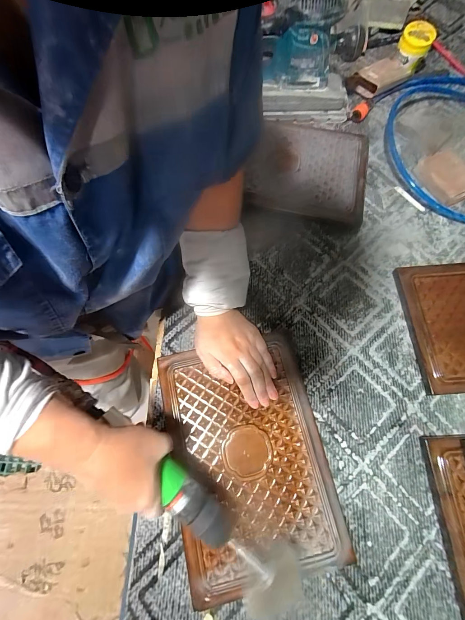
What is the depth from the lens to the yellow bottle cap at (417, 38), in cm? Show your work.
Edge pixels: (399, 38), (436, 38)
Actual size across the view ≈ 7.8 cm
Size in the image = 436 - 399 = 37 px
Focal length ≈ 280 px
Distance from the camera = focal length · actual size / size in the image = 280 · 7.8 / 37 = 59.0 cm
